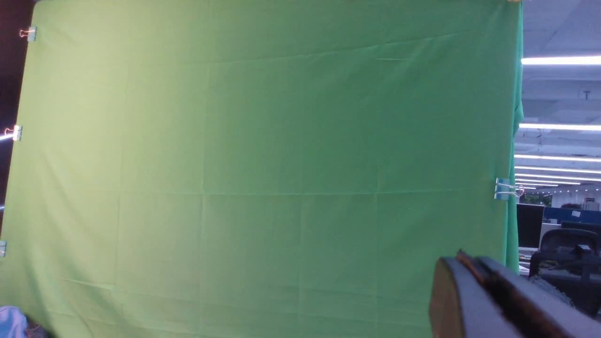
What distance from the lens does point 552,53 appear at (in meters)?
3.44

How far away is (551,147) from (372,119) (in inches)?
191.74

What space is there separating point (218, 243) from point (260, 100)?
0.913 ft

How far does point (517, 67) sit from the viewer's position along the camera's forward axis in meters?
0.63

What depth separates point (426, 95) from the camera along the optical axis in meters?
0.67

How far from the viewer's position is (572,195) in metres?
4.69

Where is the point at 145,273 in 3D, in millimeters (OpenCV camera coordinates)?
(-324, 193, 852)

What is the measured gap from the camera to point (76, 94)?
947 millimetres

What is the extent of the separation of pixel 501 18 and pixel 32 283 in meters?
1.07

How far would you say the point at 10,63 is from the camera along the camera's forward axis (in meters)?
1.01

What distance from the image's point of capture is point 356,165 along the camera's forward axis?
708 mm

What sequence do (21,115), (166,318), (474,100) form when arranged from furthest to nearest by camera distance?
1. (21,115)
2. (166,318)
3. (474,100)

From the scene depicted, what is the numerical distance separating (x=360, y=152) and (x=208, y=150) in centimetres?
30.0

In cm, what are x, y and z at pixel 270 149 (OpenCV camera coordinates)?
(-6.9, -5.0, 76.9)

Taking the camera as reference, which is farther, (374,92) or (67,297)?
(67,297)

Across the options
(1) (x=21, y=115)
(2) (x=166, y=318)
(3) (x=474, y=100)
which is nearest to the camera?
(3) (x=474, y=100)

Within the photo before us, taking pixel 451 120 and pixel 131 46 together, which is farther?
pixel 131 46

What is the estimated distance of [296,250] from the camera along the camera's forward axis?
2.433ft

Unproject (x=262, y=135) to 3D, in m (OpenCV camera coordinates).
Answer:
(-0.084, -0.075, 0.777)

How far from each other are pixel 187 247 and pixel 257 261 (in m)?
0.15

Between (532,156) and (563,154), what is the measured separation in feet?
1.00

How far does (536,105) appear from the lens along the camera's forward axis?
14.120ft

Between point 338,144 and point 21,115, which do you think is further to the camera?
point 21,115
